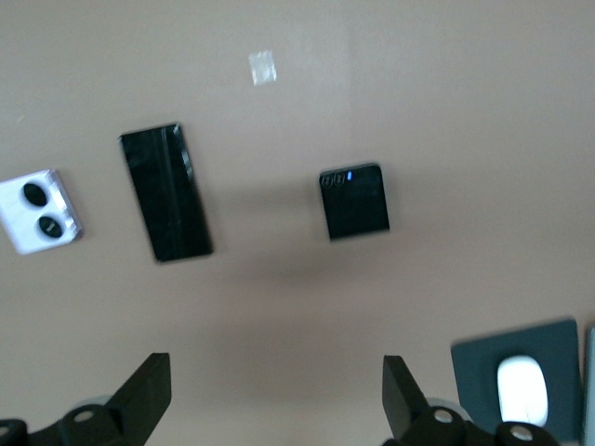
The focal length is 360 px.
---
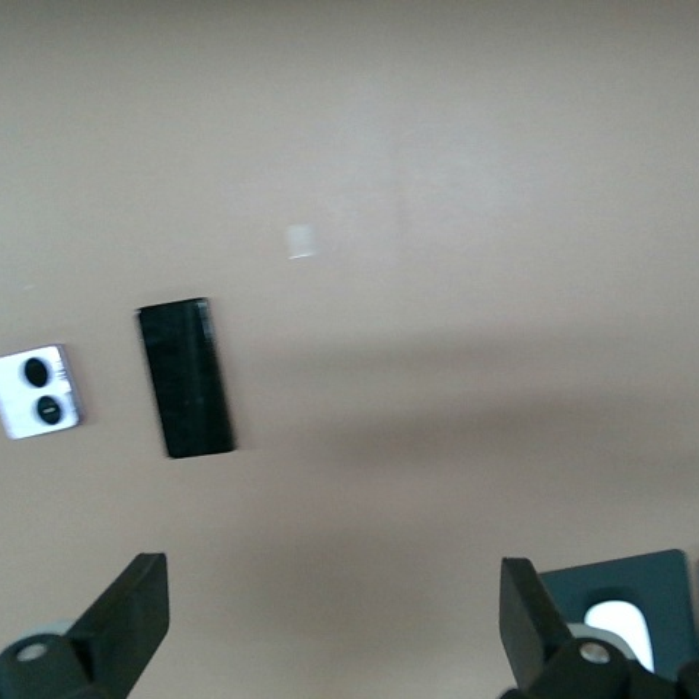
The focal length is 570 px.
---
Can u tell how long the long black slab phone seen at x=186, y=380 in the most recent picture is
15.6 cm

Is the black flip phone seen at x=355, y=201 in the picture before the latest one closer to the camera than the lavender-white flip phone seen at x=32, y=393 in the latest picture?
yes

